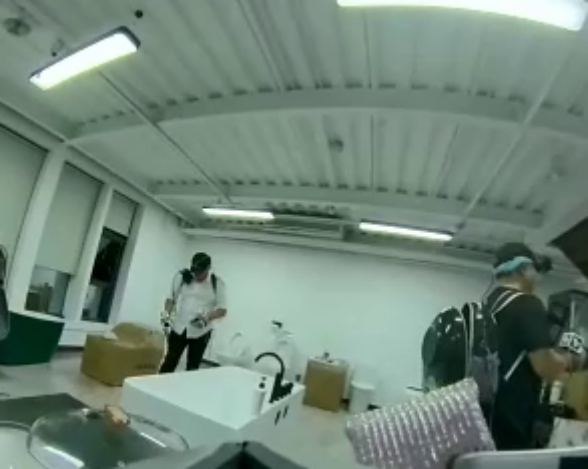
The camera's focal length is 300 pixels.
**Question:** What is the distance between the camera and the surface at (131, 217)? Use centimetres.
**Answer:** 466.6

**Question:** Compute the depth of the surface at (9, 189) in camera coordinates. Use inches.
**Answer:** 104.2

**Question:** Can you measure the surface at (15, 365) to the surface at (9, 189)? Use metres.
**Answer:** 2.057

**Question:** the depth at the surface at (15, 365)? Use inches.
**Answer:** 81.9

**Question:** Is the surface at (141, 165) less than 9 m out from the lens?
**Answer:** yep

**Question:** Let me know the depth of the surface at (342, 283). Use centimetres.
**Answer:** 501.0

